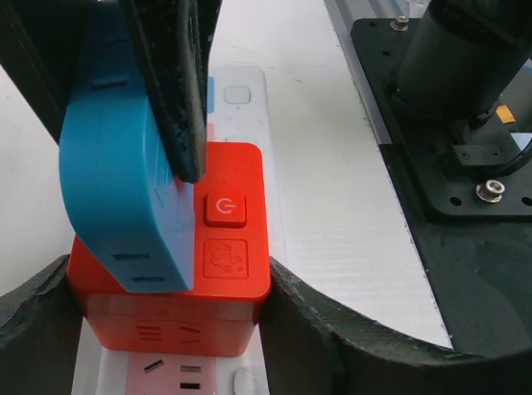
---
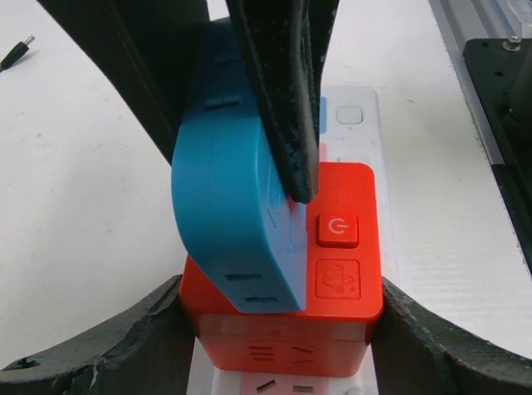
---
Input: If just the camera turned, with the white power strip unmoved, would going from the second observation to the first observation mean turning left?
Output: no
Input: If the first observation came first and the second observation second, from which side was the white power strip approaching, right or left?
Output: left
